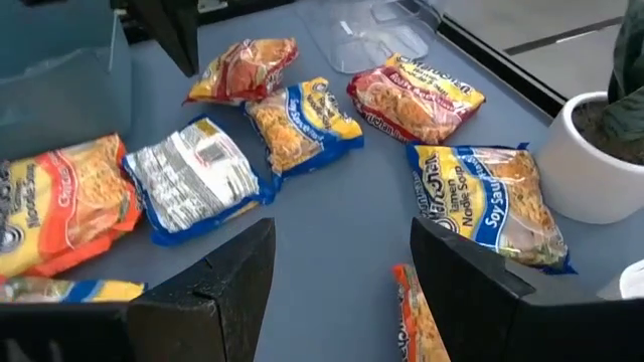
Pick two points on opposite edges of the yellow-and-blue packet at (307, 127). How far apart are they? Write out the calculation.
Real size ≈ 8.6 cm
Opposite edges: (265, 144), (342, 113)
Apparent size = √((342 − 265)² + (144 − 113)²) = 83 px
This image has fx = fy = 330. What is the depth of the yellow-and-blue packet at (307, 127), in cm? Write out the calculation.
Distance from the camera = focal length × real size ÷ apparent size = 330 × 8.6 ÷ 83 = 34.2 cm
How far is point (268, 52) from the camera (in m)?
0.391
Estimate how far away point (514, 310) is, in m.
0.060
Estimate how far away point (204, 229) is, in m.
0.293
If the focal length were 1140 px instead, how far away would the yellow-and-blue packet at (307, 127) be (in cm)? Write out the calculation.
Distance from the camera = focal length × real size ÷ apparent size = 1140 × 8.6 ÷ 83 = 118.1 cm
